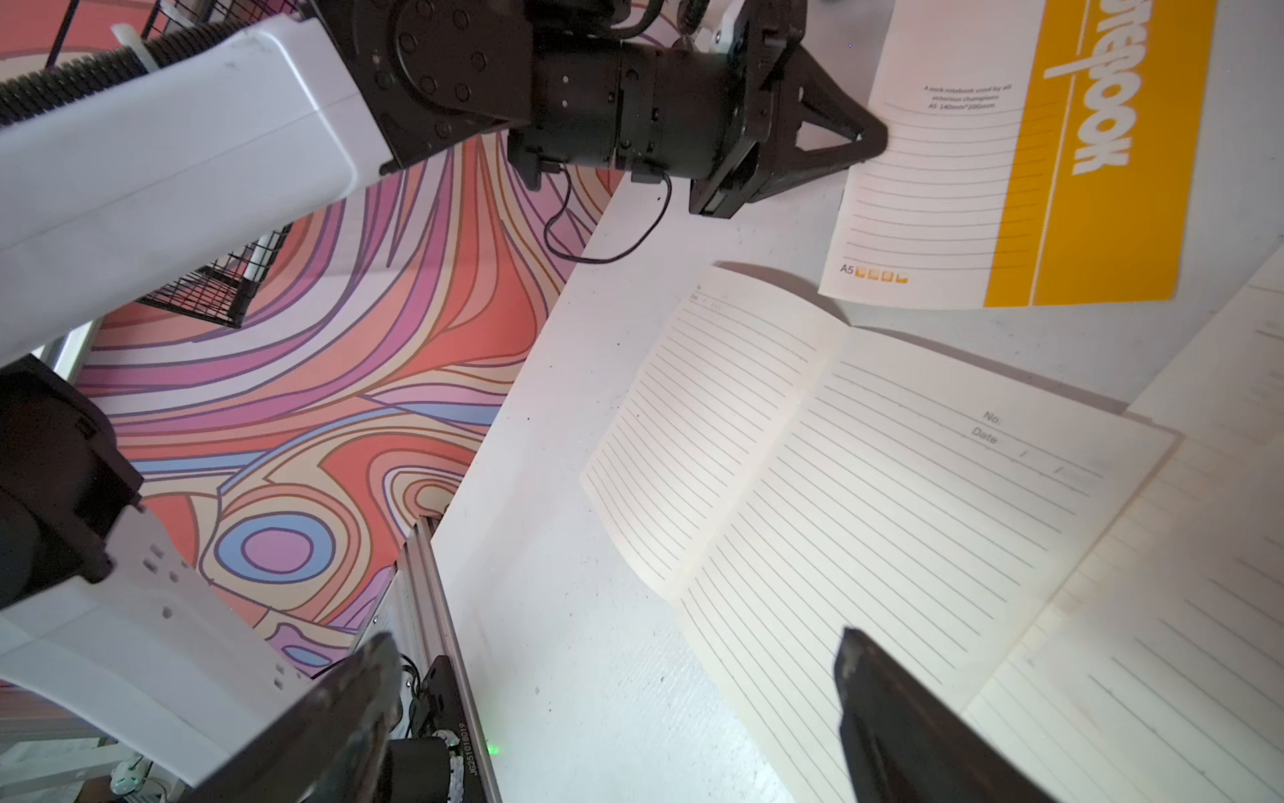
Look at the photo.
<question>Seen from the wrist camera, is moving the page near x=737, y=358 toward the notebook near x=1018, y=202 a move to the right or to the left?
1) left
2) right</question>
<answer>2</answer>
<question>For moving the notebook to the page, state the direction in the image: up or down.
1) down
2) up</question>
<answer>1</answer>
